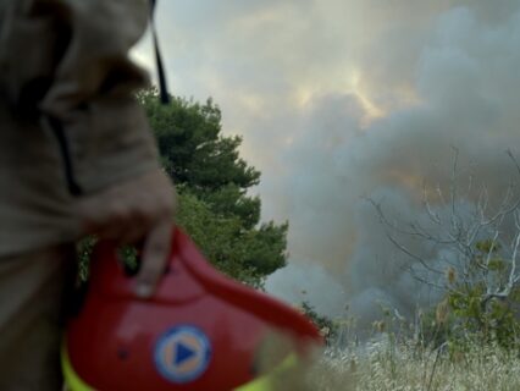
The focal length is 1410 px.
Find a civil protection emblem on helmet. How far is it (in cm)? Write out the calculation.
Location: (182, 353)
Endpoints: (165, 378), (199, 329)
Size in pixels = √((199 - 165)² + (378 - 329)²) = 60 px
Real size ≈ 6.8 cm
Distance = focal length · real size / size in pixels = 1410 · 6.8 / 60 = 159.8 cm
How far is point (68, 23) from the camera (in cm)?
162.2
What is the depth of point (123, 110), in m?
1.649
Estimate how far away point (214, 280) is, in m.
1.615
